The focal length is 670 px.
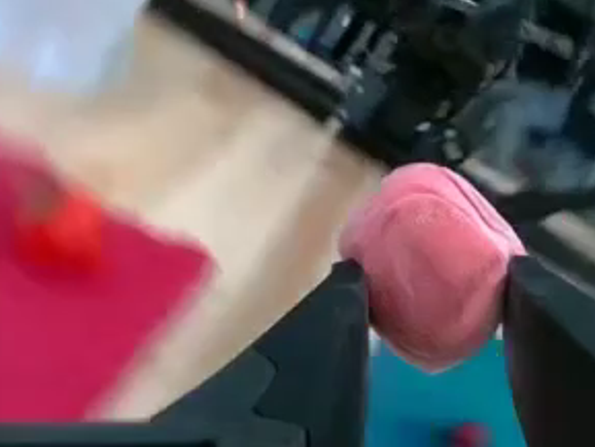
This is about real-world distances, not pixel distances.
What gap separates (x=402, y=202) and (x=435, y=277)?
0.054 ft

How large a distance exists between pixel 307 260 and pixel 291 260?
0.016 metres

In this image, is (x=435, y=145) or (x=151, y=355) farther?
(x=435, y=145)

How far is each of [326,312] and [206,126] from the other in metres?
0.479

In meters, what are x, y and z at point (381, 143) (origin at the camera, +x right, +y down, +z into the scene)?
(0.087, -0.082, 0.670)

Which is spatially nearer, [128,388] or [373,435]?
[128,388]

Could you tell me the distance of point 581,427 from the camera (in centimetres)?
7.2

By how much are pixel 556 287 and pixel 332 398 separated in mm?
41

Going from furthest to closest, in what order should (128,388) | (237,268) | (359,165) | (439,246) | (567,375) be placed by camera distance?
(359,165) → (237,268) → (128,388) → (439,246) → (567,375)

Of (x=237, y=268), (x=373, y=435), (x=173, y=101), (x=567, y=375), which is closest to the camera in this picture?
(x=567, y=375)

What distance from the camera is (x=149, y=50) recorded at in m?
0.613

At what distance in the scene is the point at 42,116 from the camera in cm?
43.8

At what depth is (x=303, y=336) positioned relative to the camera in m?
0.078

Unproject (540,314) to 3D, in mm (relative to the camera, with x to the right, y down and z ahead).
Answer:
(31, 12, 84)

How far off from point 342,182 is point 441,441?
0.283m

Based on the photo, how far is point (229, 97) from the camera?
0.621m

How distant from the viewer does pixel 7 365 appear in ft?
0.924

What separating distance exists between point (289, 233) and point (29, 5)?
22.2cm

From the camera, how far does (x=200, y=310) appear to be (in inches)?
14.57

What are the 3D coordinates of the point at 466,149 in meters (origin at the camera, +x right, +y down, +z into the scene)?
(0.179, -0.078, 0.687)

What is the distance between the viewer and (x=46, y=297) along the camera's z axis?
317mm

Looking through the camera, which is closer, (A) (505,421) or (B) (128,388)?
(B) (128,388)

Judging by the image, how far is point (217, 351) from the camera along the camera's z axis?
352mm
